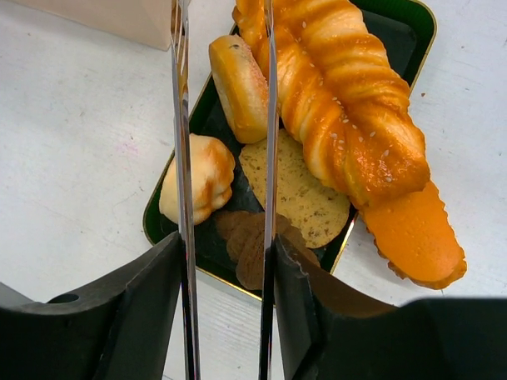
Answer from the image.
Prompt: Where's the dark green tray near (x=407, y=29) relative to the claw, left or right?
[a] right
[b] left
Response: [a]

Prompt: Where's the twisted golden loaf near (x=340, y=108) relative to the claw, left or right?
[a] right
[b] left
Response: [a]

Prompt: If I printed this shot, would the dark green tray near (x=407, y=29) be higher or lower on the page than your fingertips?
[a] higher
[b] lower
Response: [a]

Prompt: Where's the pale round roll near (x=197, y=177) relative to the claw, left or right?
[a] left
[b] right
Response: [a]

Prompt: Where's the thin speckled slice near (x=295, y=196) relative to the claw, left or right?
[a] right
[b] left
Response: [a]

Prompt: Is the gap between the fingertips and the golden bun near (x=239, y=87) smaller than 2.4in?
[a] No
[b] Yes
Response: [a]

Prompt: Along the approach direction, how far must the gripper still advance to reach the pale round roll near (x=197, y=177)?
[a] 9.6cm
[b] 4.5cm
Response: [a]

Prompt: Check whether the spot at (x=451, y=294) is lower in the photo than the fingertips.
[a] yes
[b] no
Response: [a]

